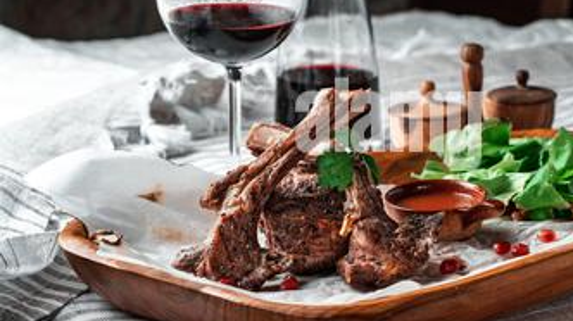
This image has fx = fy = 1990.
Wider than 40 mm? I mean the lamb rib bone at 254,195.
yes

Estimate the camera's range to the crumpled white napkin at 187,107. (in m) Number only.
1.456

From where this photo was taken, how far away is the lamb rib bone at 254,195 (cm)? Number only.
111.2

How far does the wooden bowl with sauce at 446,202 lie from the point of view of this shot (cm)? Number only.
119.6

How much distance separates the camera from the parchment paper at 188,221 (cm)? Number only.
118.7

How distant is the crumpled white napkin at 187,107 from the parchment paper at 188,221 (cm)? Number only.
28.0

